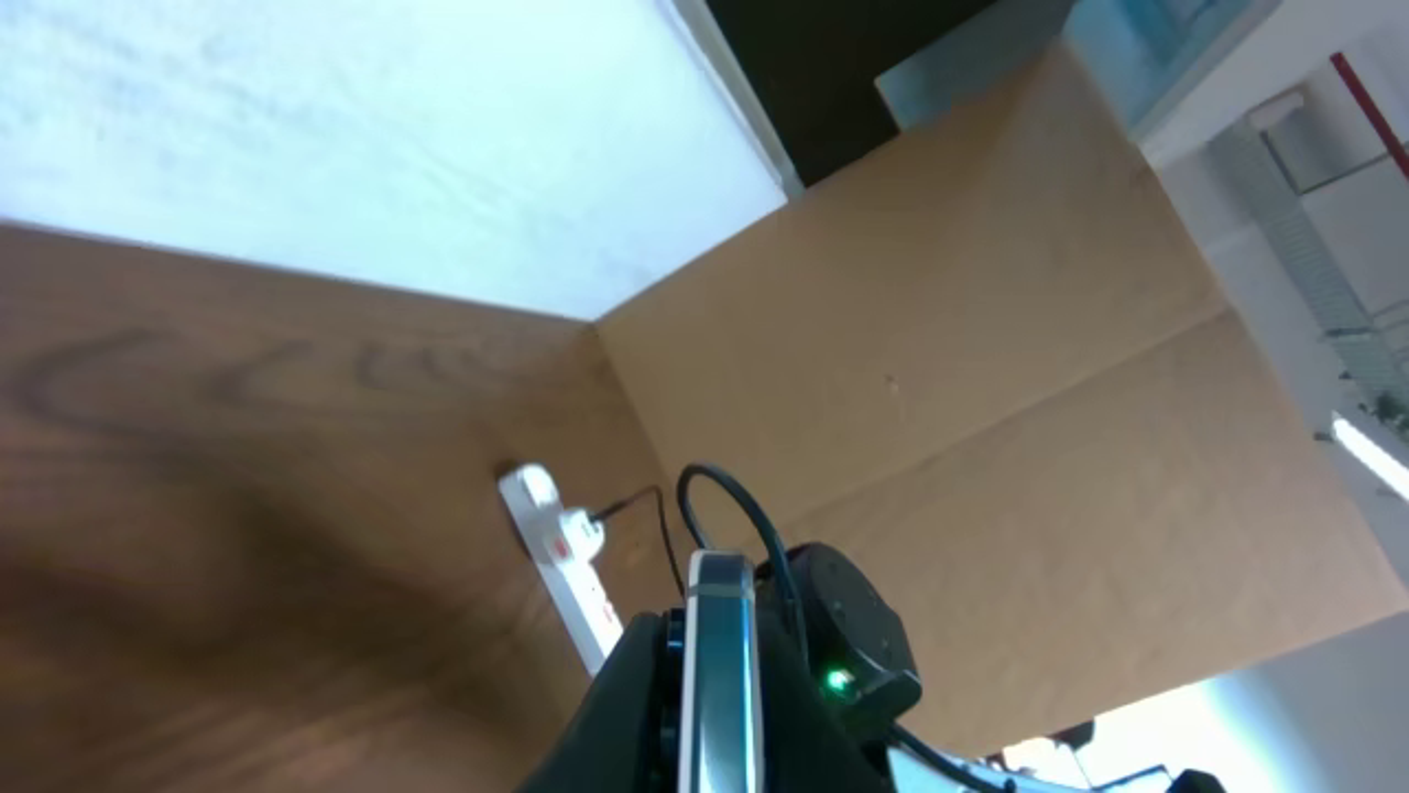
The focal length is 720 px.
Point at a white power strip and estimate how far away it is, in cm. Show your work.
Location: (564, 538)
Edges: (542, 579), (599, 550)
Size in pixels = sqrt((599 - 542)^2 + (579 - 550)^2) = 64 px
Real size ≈ 6.1 cm
Depth = focal length * real size / size in pixels = 720 * 6.1 / 64 = 68.6 cm
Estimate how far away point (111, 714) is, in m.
0.323
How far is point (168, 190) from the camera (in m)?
0.427
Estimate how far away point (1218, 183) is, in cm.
293.0
